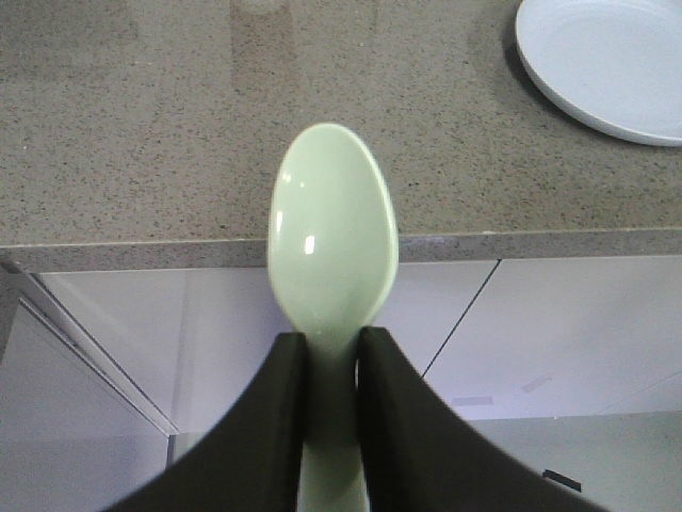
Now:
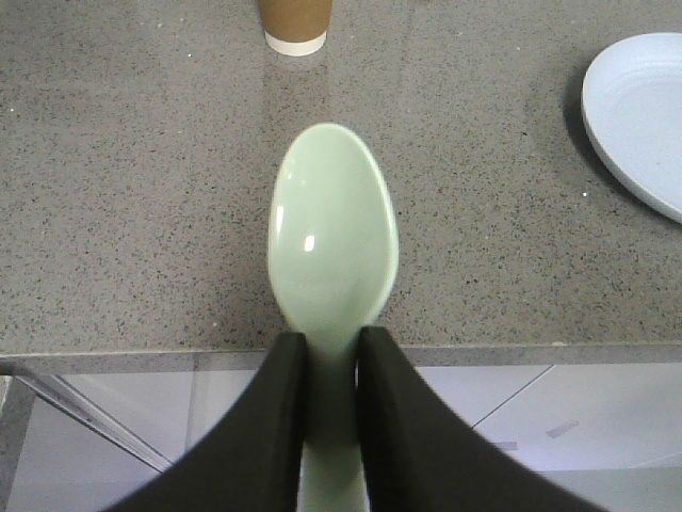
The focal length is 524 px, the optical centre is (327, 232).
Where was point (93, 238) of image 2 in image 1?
[70, 151]
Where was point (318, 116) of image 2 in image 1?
[277, 49]
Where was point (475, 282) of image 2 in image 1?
[417, 184]
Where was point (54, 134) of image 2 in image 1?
[34, 67]
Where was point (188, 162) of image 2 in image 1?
[157, 89]
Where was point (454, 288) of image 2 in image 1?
[397, 190]
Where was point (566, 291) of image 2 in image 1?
[497, 190]
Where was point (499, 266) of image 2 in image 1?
[438, 171]
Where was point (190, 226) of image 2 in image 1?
[159, 141]
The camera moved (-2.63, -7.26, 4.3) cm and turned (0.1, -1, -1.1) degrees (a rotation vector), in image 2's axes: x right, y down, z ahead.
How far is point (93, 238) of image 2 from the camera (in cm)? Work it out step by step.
Match in image 1: (70, 151)
Lens distortion: small
Without the rotation = (70, 151) rotated by (-0.1, 1, 1.1) degrees = (83, 148)
Disparity in y = 148 - 238 = -90 px
Pixels from centre = 148 - 232 = -84 px
Depth = (focal length × move down - pixels from centre × move ahead) / disparity = (524 × (-7.26) - (-84) × 4.3) / (-90) = (-3804.24 - (-361.2)) / (-90) = -3443.04 / (-90) = 38.3 cm
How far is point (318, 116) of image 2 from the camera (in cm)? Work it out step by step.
Match in image 1: (277, 49)
Lens distortion: small
Without the rotation = (277, 49) rotated by (-0.1, 1, 1.1) degrees = (290, 49)
Disparity in y = 49 - 116 = -67 px
Pixels from centre = 49 - 232 = -183 px
Depth = (focal length × move down - pixels from centre × move ahead) / disparity = (524 × (-7.26) - (-183) × 4.3) / (-67) = (-3804.24 - (-786.9)) / (-67) = -3017.34 / (-67) = 45.0 cm
